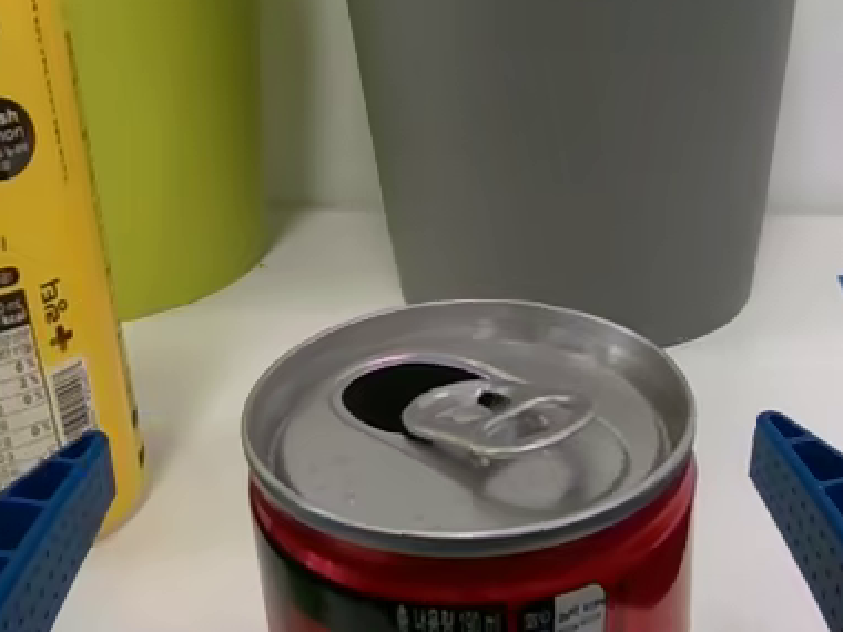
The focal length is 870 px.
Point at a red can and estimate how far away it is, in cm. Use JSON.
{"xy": [469, 606], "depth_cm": 8.0}
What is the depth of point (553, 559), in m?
0.080
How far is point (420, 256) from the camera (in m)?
0.355
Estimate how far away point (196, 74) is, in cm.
37.1
